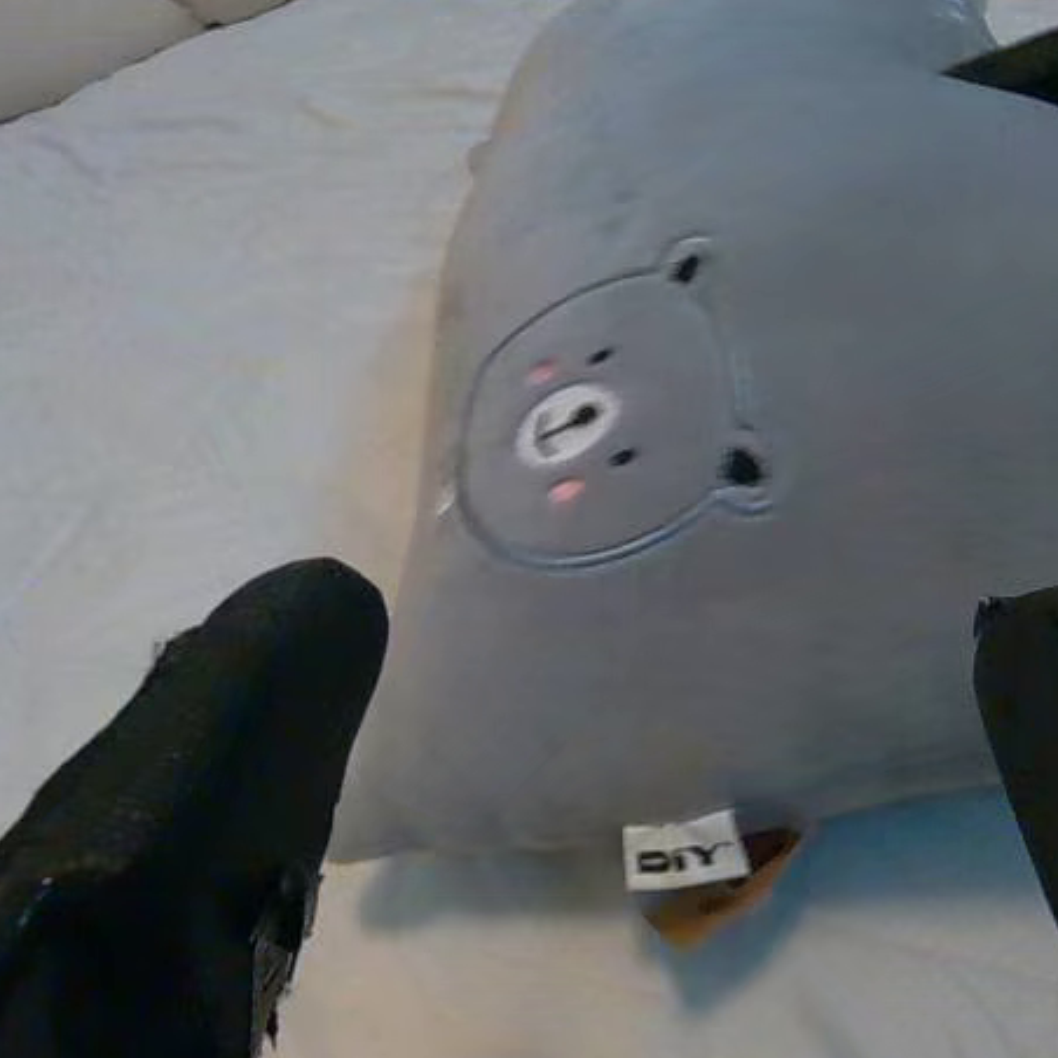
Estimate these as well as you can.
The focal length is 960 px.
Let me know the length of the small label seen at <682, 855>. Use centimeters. 2.5 cm.
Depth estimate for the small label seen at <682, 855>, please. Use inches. 7.8 in.
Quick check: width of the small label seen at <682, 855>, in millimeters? 13 mm.
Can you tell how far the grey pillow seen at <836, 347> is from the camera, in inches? 7.7 in.
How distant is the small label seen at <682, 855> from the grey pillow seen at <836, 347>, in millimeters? 110 mm.
